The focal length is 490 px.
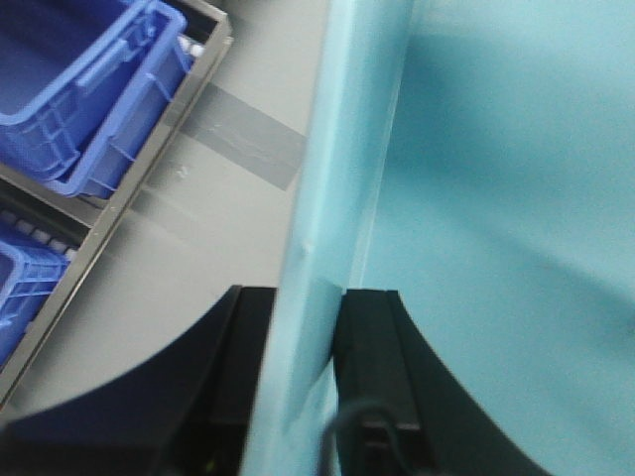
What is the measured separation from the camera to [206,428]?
0.251ft

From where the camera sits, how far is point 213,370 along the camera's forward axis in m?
0.083

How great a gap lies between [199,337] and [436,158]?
0.406ft

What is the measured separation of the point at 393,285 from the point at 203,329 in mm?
104

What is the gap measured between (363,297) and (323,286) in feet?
0.055

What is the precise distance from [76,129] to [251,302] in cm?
68.8

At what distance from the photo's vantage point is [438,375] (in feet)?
0.277

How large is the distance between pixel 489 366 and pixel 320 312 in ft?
0.363

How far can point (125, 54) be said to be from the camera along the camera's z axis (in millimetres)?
687

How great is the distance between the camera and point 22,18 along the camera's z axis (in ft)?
2.830

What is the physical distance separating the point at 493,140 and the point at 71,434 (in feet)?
0.539

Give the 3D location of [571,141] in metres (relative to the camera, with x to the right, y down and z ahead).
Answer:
(0.098, -0.028, 0.183)

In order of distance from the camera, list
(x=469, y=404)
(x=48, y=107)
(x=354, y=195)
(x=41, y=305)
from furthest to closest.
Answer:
(x=41, y=305), (x=48, y=107), (x=354, y=195), (x=469, y=404)

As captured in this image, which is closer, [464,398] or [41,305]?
[464,398]

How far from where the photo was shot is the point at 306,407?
4.05 inches

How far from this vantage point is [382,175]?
0.635ft

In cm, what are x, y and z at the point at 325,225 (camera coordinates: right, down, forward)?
(0.4, 0.2, 9.6)

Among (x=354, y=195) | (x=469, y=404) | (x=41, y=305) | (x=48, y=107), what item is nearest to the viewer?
(x=469, y=404)

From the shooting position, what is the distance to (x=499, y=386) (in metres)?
0.178

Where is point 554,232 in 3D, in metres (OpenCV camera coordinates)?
(0.089, 0.006, 0.179)

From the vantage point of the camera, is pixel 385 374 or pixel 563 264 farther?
pixel 563 264

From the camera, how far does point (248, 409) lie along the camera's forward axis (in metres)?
0.080

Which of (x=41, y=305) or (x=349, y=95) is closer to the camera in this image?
(x=349, y=95)
